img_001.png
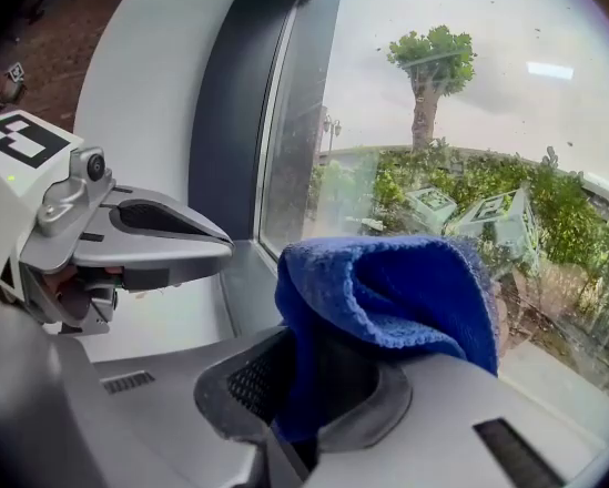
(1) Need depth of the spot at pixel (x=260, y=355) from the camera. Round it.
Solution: 3 inches
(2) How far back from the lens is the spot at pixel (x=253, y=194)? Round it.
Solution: 12 inches
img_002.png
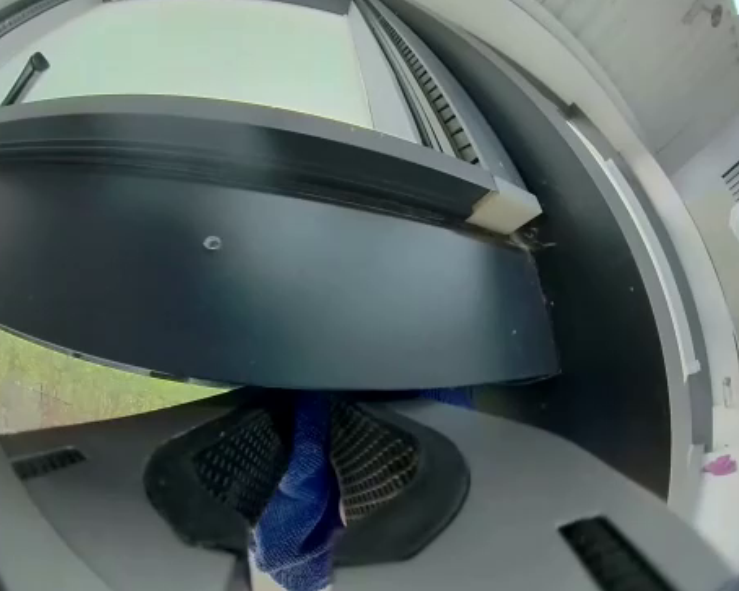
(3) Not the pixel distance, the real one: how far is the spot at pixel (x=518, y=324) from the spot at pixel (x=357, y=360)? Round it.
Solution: 3 inches
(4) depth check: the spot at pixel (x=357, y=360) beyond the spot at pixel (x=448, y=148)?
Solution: Nope
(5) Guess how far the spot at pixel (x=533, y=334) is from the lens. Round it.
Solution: 4 inches
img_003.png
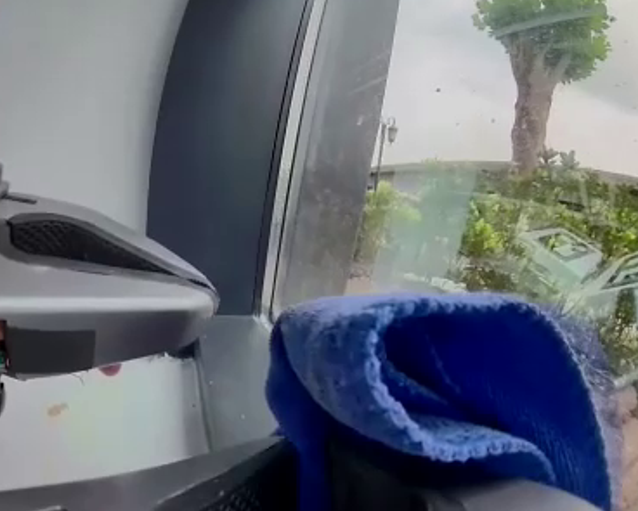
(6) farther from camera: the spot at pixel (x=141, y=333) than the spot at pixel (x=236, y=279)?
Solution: Nope
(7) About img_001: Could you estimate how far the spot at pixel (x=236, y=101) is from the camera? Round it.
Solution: 9 inches
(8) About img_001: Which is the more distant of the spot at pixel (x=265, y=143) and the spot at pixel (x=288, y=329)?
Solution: The spot at pixel (x=265, y=143)
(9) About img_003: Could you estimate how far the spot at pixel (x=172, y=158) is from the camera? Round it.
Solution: 9 inches
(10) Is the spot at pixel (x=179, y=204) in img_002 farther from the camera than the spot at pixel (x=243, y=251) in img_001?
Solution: Nope
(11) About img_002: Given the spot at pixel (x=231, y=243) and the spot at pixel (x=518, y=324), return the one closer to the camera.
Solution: The spot at pixel (x=231, y=243)
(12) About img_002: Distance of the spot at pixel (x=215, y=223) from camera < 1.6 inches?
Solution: Nope
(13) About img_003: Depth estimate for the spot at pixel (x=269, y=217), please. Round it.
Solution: 11 inches
